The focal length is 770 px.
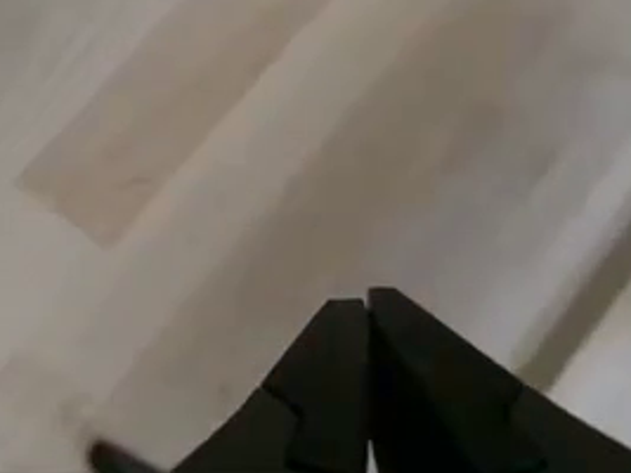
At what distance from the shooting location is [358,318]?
94 millimetres

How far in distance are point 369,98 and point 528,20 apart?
0.357 feet

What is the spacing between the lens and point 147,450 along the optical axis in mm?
351

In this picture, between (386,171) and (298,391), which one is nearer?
(298,391)

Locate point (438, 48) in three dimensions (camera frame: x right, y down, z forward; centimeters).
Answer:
(5.9, -9.1, 36.9)

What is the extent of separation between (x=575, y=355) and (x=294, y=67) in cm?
16.1

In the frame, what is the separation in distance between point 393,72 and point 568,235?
0.662ft

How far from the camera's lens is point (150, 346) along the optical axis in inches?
13.01

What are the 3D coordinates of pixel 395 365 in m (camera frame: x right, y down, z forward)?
(0.009, 0.014, 0.083)

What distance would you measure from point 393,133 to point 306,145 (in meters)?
0.05

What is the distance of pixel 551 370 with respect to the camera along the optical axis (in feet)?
0.81

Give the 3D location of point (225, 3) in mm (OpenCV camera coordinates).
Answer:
(-35, -90, 293)

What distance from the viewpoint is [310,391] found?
0.242 feet

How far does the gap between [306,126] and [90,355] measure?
13.3 cm

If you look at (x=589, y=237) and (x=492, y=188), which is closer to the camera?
(x=492, y=188)

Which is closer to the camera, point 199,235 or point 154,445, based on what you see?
point 199,235

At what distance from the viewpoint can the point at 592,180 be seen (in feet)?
1.60

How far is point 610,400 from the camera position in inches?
10.81

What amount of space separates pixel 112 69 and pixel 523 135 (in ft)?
0.81

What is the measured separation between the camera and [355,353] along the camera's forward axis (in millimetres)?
83

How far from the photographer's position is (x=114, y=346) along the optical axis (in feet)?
1.05

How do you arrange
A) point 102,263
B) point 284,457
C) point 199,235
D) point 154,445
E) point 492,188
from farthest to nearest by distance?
point 492,188, point 154,445, point 199,235, point 102,263, point 284,457

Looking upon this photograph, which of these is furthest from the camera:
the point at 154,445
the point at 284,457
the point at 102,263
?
the point at 154,445
